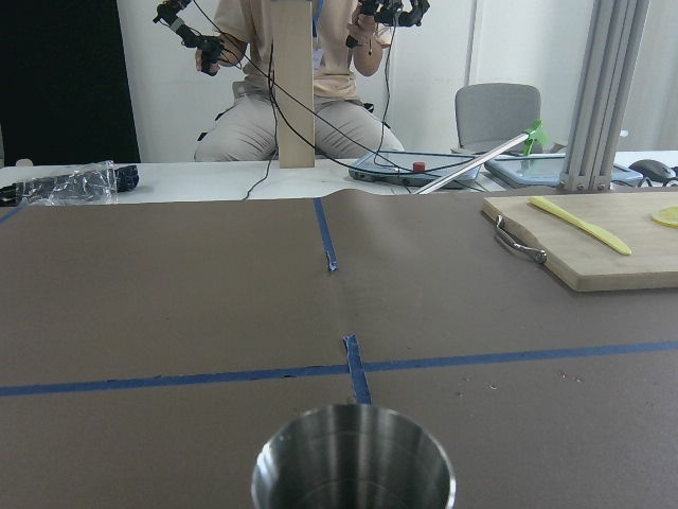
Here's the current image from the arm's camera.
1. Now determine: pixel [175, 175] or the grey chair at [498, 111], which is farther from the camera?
the grey chair at [498, 111]
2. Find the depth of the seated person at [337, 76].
about 165 cm
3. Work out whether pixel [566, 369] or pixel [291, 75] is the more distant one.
pixel [291, 75]
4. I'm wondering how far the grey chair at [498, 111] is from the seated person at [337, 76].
about 92 cm
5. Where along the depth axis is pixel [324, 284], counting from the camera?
about 46 cm
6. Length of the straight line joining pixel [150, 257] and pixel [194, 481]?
about 31 cm
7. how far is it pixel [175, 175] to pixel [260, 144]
about 34 cm
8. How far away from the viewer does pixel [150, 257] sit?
about 52 cm
